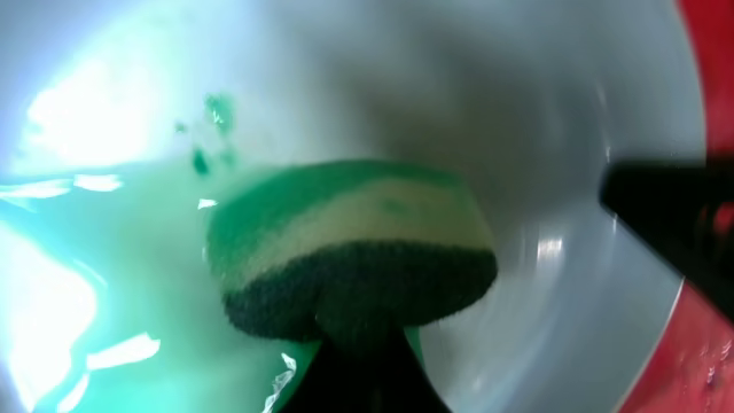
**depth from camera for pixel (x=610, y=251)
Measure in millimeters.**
Its depth is about 125 millimeters.

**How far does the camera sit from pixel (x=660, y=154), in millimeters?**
Looks like 117 millimeters.

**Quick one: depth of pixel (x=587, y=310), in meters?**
Roughly 0.128 meters.

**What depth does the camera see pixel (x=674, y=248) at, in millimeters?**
Somewhere near 100 millimeters.

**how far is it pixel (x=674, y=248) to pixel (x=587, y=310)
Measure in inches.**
About 1.5 inches, straight-line.

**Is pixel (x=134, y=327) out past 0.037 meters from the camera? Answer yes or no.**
yes

